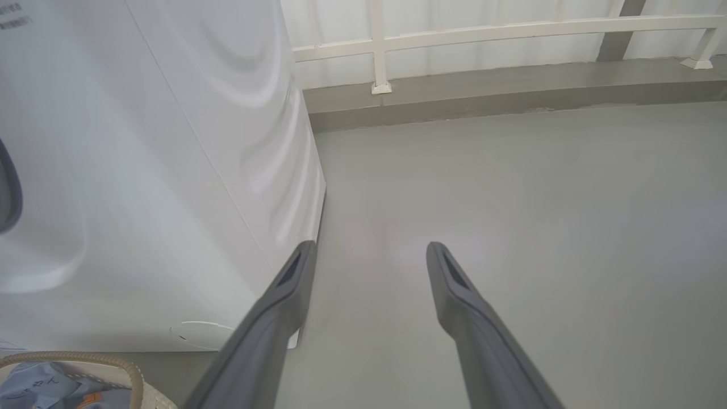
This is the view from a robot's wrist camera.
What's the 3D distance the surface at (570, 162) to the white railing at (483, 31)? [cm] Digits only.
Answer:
53.6
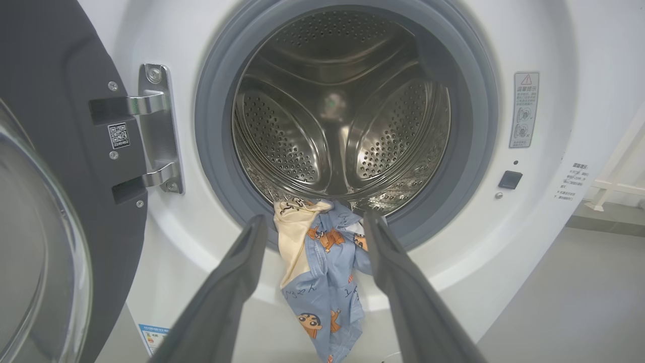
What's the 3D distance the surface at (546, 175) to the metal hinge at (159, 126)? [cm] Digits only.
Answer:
42.0
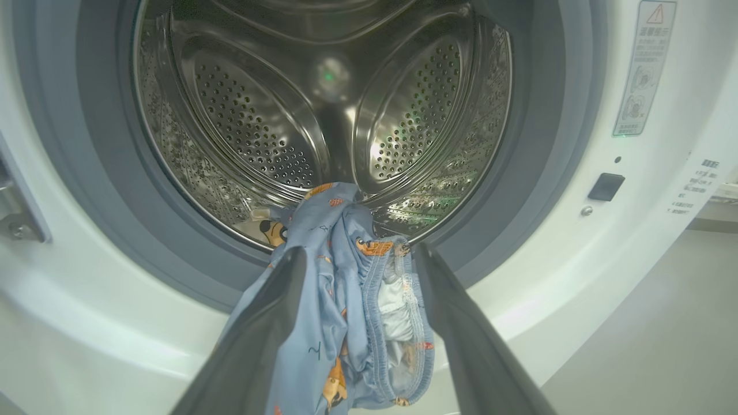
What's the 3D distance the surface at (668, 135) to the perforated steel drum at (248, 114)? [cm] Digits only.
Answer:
53.0
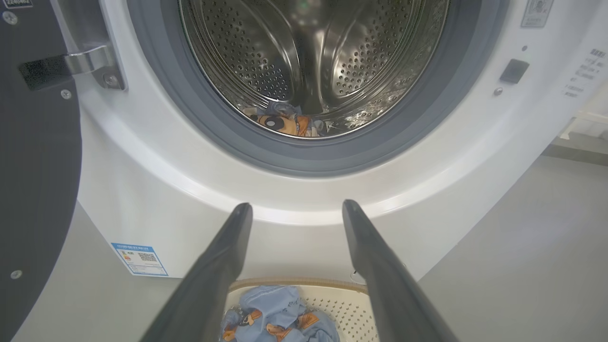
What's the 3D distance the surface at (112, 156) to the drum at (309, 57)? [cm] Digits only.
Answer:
44.5
